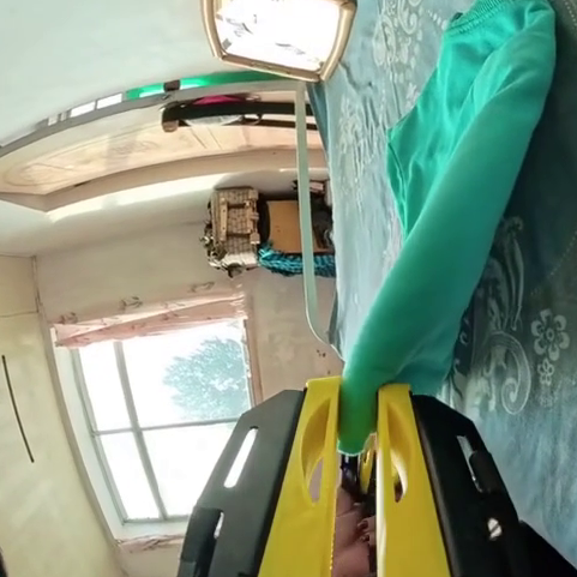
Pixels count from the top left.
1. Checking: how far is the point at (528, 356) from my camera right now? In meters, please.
Approximately 0.227 m
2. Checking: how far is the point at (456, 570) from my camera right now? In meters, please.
Approximately 0.043 m
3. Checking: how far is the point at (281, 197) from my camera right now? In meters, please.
Approximately 2.802 m
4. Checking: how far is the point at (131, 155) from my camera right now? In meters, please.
Approximately 1.877 m
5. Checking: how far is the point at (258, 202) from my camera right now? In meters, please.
Approximately 2.673 m
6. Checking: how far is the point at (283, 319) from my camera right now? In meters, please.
Approximately 3.392 m
